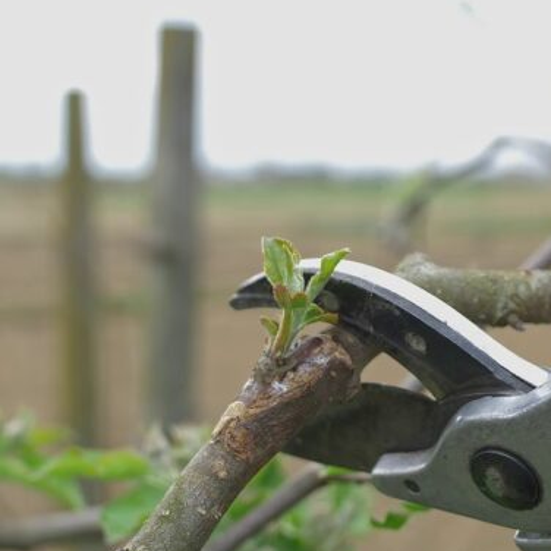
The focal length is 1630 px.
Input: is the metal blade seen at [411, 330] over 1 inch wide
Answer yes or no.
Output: no
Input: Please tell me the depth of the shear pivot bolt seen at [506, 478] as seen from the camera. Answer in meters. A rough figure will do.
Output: 0.35 meters
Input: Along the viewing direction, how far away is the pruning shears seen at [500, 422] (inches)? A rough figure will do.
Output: 14 inches
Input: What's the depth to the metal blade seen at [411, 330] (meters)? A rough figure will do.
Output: 0.35 meters
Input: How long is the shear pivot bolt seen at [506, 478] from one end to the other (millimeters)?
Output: 17 millimeters
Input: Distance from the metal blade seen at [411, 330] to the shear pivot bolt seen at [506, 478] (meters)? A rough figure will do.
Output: 0.04 meters
